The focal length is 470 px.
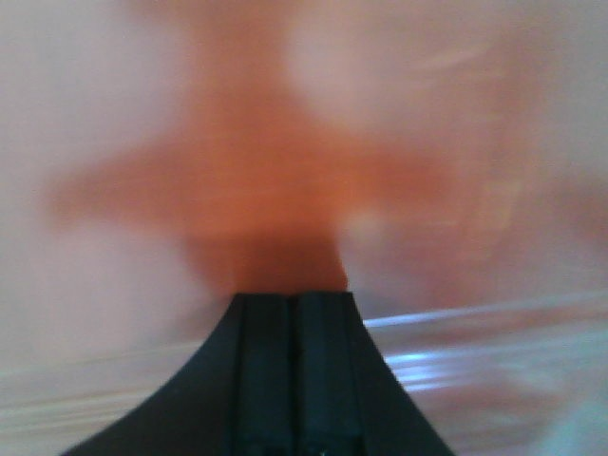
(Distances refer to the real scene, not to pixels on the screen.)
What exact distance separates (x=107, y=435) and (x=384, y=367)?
0.145ft

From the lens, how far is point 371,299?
0.370 feet

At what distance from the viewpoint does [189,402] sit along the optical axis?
0.228 ft

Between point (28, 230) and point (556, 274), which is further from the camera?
point (556, 274)

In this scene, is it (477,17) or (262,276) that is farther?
(262,276)

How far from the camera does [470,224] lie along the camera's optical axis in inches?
4.12

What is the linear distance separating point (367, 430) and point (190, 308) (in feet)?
0.181

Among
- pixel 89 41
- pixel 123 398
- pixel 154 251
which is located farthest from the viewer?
pixel 123 398

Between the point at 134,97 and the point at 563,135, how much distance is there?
83 millimetres

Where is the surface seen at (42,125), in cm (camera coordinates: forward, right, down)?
(8.4, -4.4, -1.4)

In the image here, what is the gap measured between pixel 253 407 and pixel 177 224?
0.040m

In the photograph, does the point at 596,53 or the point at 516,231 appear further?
the point at 516,231

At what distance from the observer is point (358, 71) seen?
0.274 ft

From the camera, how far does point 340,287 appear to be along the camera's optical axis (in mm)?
109

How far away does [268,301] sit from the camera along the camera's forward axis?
0.101 m

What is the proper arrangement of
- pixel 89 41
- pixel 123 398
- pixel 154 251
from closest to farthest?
pixel 89 41, pixel 154 251, pixel 123 398

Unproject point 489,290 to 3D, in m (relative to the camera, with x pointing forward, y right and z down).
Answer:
(0.115, 0.048, 0.020)

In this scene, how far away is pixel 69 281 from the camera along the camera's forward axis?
10.3 cm

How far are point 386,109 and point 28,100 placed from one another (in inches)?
2.49

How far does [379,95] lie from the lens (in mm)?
87

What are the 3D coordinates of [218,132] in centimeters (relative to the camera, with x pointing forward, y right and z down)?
(8.7, -1.4, -1.4)

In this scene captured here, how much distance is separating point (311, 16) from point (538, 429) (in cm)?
14.3

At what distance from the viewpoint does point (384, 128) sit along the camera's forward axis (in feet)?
0.297
